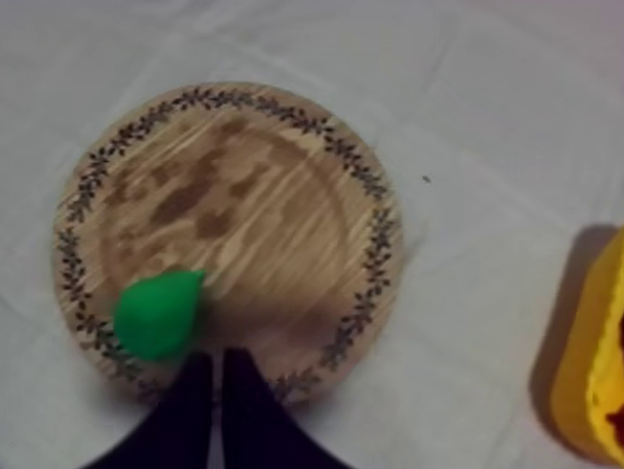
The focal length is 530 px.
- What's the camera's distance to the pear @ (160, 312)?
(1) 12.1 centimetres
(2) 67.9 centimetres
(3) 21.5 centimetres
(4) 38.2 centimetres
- 4
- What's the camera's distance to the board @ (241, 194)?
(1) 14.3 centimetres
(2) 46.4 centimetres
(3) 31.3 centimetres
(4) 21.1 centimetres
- 2
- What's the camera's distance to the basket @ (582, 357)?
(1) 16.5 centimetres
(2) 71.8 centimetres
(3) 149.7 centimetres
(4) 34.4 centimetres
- 4
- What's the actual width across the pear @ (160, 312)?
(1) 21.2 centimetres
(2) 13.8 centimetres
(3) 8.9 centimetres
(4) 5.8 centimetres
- 4
